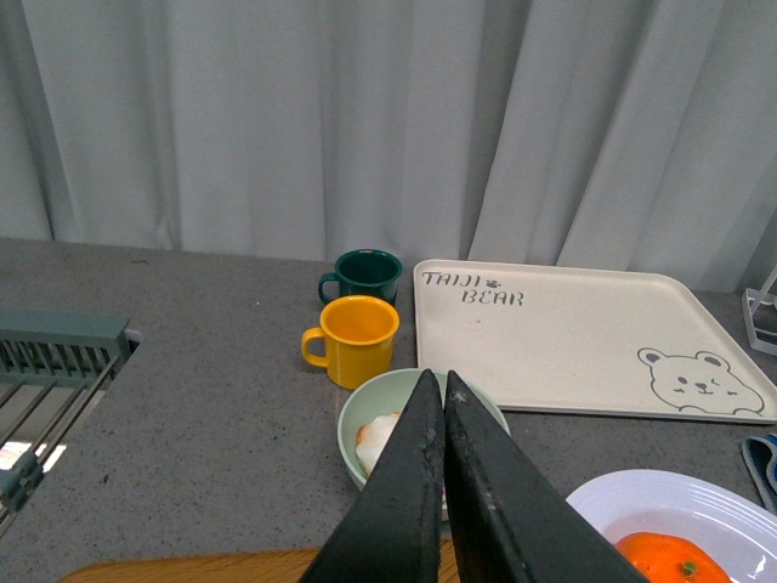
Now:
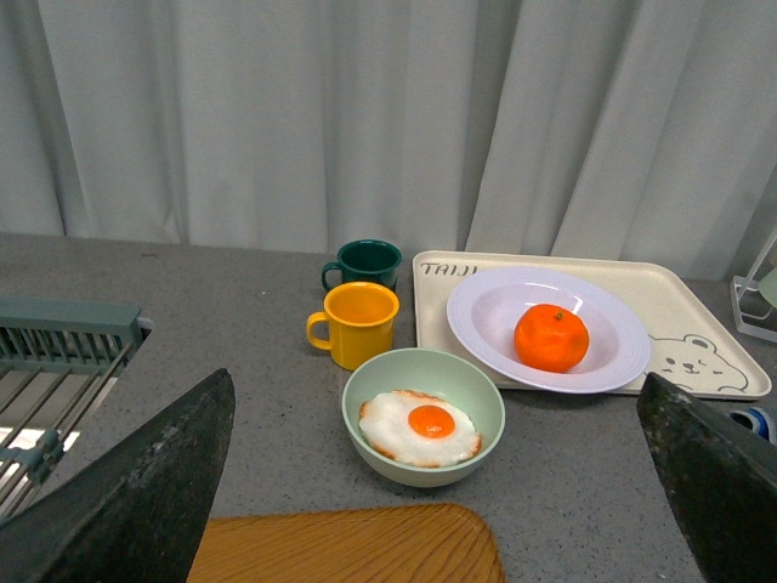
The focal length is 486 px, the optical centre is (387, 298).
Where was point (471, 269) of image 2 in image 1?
[474, 278]
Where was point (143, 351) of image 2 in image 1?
[130, 367]
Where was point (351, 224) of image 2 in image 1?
[350, 230]
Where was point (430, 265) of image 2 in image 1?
[431, 274]
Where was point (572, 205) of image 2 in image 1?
[580, 214]
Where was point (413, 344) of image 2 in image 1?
[413, 360]
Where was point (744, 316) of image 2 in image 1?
[758, 332]
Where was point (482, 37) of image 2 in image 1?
[489, 37]
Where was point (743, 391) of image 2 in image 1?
[759, 414]
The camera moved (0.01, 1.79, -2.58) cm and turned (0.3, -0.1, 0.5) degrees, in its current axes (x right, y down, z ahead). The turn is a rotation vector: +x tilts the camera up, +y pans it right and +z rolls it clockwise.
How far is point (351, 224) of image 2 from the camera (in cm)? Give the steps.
Same point in image 1: (350, 230)
Lens distortion: small
Without the rotation = (350, 230) rotated by (-0.3, 0.1, -0.5) degrees = (350, 233)
Shift in y = 233 - 224 = 9 px, too small to triangulate
Depth ~ 70.8 cm
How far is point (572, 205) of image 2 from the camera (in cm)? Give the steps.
Same point in image 1: (580, 214)
Lens distortion: small
Without the rotation = (580, 214) rotated by (-0.3, 0.1, -0.5) degrees = (580, 215)
Shift in y = 215 - 205 = 10 px
Pixels from centre = 215 - 298 = -83 px
Depth = (focal length * move down - pixels from centre * move ahead) / shift = (486 * 1.79 - (-83) * (-2.58)) / 10 = (869.94 - 214.14) / 10 = 655.8 / 10 = 65.6 cm
